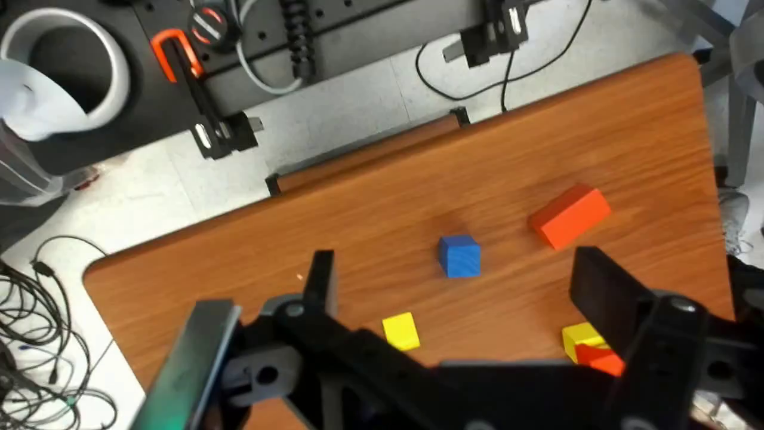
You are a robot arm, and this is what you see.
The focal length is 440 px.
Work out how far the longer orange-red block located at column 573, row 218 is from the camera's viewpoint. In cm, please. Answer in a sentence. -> The estimated depth of the longer orange-red block located at column 573, row 218 from the camera is 40.1 cm.
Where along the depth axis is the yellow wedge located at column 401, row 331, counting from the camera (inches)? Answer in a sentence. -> Measured from the camera, the yellow wedge located at column 401, row 331 is 17.2 in away.
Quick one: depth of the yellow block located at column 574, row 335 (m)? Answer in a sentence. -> In camera coordinates, the yellow block located at column 574, row 335 has a depth of 0.448 m.
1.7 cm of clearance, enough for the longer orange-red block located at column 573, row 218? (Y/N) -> N.
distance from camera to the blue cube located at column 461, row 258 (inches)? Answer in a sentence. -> From the viewpoint of this photo, the blue cube located at column 461, row 258 is 15.8 in away.
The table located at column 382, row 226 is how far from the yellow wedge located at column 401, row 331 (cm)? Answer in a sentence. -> The estimated distance from the table located at column 382, row 226 to the yellow wedge located at column 401, row 331 is 10.9 cm.
